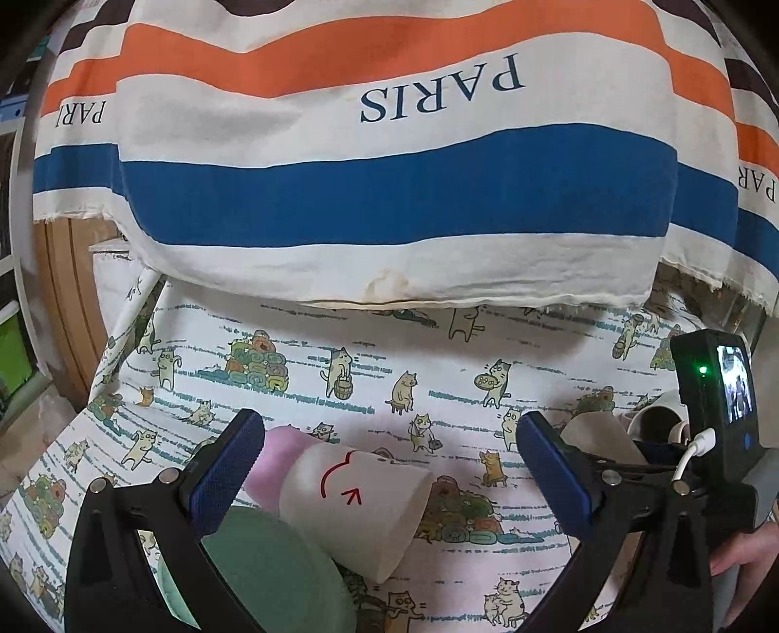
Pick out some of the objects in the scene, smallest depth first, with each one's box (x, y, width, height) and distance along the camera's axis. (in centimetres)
white paper cup: [278, 443, 155, 140], 12.8 cm
pink cup: [243, 426, 77, 89], 16.8 cm

